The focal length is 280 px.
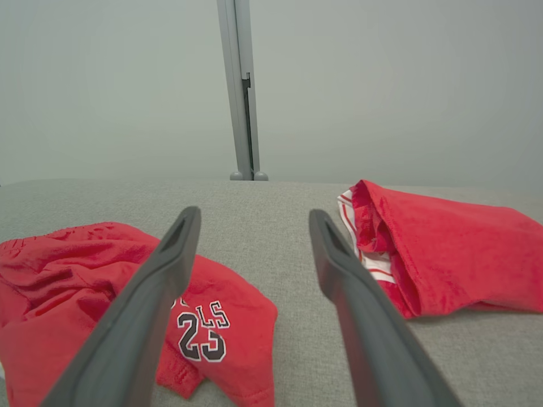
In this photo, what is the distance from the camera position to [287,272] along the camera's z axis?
28.6 cm

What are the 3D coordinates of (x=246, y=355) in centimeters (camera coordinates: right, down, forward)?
(-1.6, 9.7, 17.7)

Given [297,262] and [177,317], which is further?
[297,262]

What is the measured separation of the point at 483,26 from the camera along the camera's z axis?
0.537 m

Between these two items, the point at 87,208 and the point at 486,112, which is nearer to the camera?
the point at 87,208

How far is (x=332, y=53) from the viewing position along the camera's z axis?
603mm

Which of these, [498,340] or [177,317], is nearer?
[177,317]

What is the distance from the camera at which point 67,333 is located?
0.177 m

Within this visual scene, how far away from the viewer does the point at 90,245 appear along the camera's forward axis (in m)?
0.244

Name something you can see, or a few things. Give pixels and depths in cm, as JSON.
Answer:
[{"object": "shorts", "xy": [67, 282], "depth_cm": 21.2}, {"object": "folded cloth", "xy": [462, 255], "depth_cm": 25.4}]

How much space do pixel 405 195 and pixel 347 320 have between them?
0.922 ft

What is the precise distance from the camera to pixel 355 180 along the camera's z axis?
0.758m

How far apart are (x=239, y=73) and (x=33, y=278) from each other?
59.2 centimetres

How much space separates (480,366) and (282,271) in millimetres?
173

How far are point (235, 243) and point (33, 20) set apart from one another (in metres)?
0.832

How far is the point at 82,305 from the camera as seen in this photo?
0.191 m

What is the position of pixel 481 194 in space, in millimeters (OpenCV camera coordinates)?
(325, -14, 442)

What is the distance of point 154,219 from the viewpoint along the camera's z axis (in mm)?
381
